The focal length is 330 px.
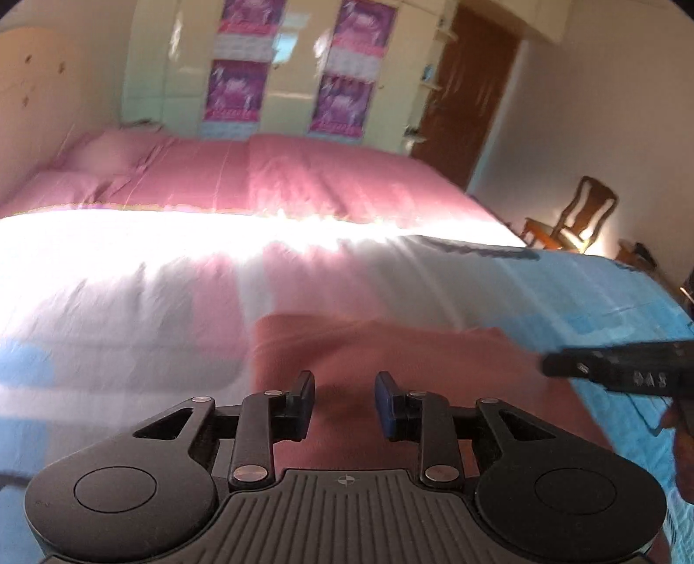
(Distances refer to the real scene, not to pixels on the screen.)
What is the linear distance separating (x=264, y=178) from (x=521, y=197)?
2361mm

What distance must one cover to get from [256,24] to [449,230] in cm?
168.2

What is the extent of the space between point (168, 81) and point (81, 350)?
206.1 centimetres

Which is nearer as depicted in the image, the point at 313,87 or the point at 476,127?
the point at 313,87

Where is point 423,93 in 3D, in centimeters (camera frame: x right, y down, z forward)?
(62.4, -156.0, 237.1)

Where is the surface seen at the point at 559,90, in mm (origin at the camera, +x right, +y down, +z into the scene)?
(1760, -1624, 1999)

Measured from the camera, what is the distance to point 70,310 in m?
0.21

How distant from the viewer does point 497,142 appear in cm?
274.8

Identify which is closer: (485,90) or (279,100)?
(279,100)

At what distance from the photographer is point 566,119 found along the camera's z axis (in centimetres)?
201.4

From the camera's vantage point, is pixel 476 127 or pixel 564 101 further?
pixel 476 127

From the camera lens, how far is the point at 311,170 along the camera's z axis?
1.23m

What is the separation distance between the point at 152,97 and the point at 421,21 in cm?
181.1

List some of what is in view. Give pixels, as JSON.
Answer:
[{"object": "folded pink garment", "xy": [390, 361]}]

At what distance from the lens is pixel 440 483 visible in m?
0.06

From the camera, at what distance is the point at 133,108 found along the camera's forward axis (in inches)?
60.79

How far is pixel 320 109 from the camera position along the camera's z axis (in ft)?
6.57

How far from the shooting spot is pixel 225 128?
6.158ft
